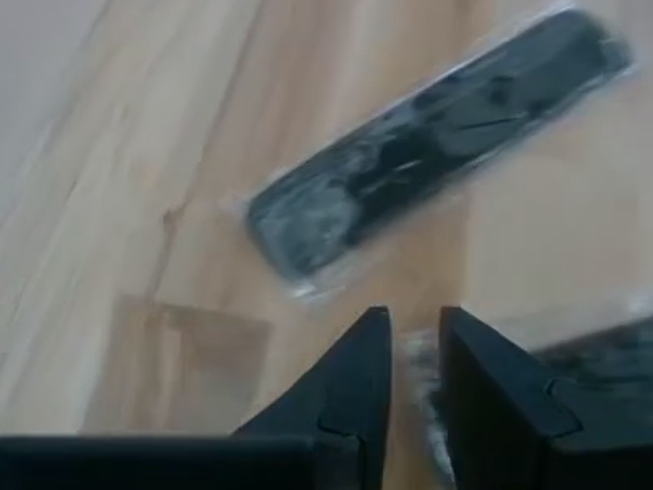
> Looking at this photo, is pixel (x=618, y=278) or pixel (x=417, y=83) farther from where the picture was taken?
pixel (x=417, y=83)
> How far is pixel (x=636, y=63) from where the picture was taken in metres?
0.155m
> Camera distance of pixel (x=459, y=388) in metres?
0.087m
